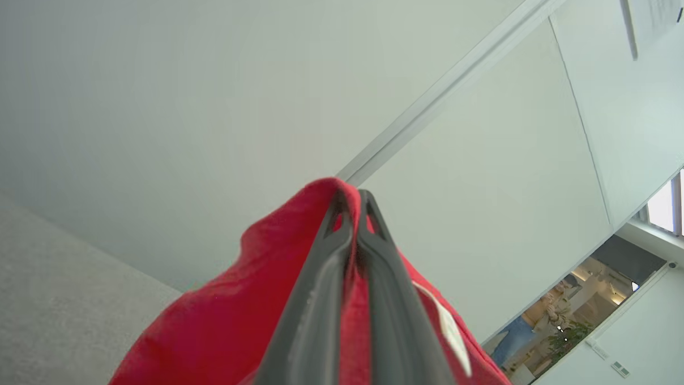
What's the range from the camera to the spot at pixel (637,183)?
[1] 98.3cm [2] 45.3cm [3] 20.9cm
Answer:
1
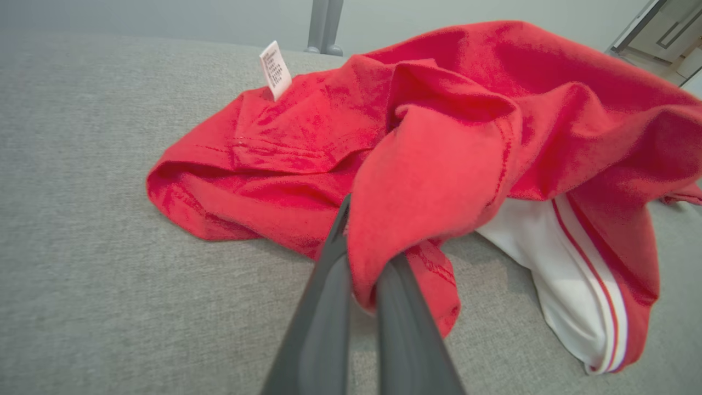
What's the range from the camera to the spot at pixel (605,142)?
[1] 5.1cm [2] 10.8cm
Answer:
2
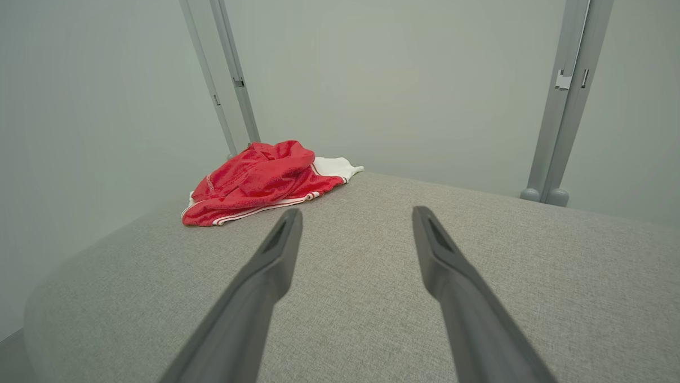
What's the range from the camera to the spot at pixel (464,21)?
[1] 55.3cm [2] 96.3cm [3] 31.8cm
Answer:
1
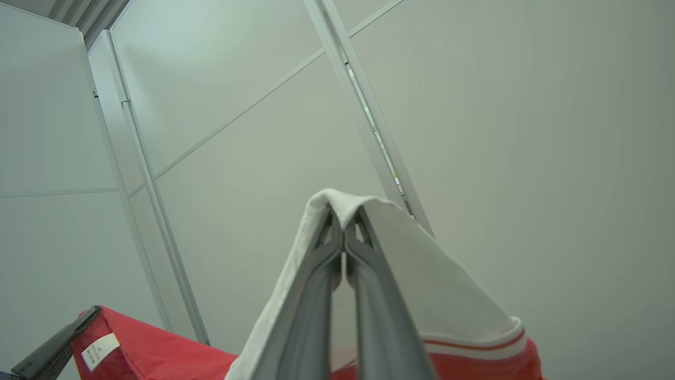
What's the range from the camera to the spot at pixel (68,149)?
[1] 435.3cm [2] 257.6cm [3] 152.5cm [4] 90.2cm
Answer:
4
